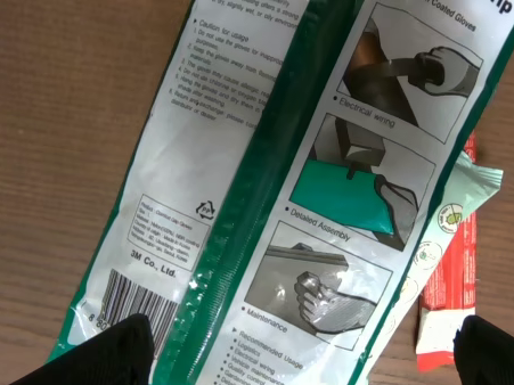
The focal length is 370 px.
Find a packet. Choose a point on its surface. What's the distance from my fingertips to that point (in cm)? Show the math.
Where the fingertips would meet: at (297, 336), depth ≈ 9.5 cm
Packet: at (221, 223), depth ≈ 15.6 cm
Forward = object depth - fingertip depth = 15.6 - 9.5 = 6.1 cm
Right of the fingertips ≈ -3.3 cm
Down from the fingertips ≈ -2.6 cm
Total distance = sqrt(forward^2 + right^2 + down^2) = sqrt(6.1^2 + (-3.3)^2 + (-2.6)^2) = 7.4 cm
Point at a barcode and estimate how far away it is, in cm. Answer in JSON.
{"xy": [130, 300], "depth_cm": 16.5}
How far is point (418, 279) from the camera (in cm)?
16.4
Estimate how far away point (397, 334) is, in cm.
19.3
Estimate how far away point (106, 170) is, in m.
0.17
